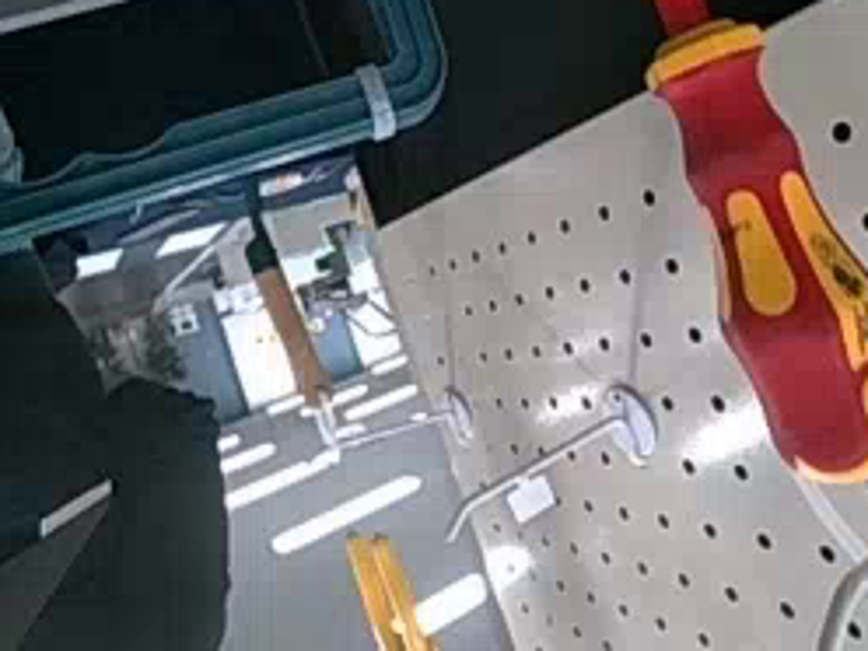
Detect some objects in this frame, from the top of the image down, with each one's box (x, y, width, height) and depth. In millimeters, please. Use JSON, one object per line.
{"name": "metal pegboard hook", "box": [448, 385, 210, 157], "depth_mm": 347}
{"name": "metal pegboard hook", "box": [336, 388, 140, 64], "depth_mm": 501}

